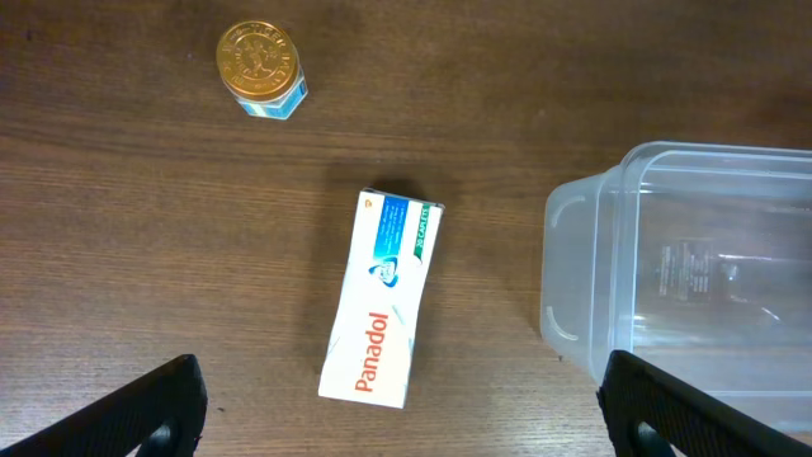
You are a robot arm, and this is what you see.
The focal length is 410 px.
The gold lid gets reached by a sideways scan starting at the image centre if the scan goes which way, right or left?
Left.
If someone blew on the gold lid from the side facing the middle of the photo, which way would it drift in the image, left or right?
Left.
